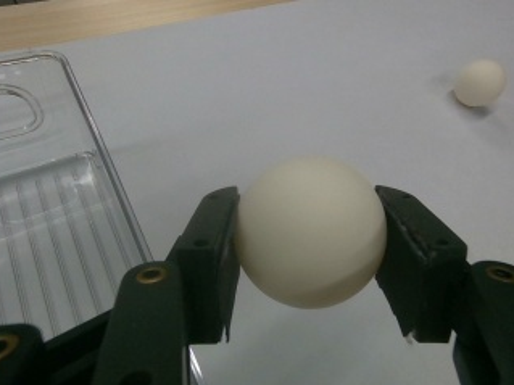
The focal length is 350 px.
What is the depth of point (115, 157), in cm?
22.8
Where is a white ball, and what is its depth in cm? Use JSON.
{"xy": [311, 219], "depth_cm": 7.0}
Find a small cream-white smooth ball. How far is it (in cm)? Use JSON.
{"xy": [482, 79], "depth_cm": 29.1}
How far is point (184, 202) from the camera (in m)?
0.218
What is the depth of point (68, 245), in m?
0.192
